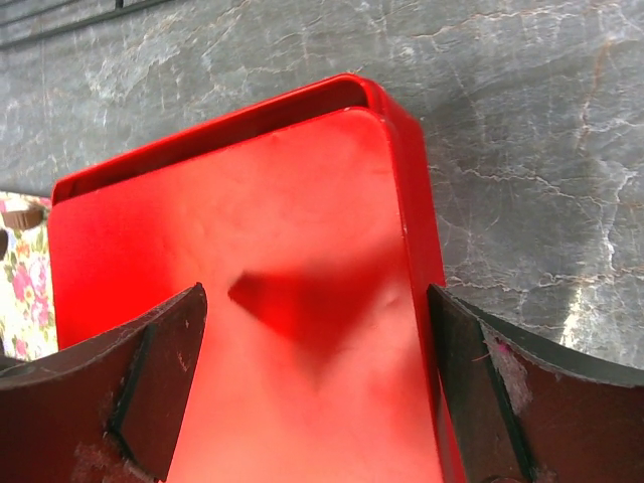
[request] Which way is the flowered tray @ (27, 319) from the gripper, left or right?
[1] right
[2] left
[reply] [2] left
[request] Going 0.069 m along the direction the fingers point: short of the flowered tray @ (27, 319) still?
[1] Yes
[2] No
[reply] [1] Yes
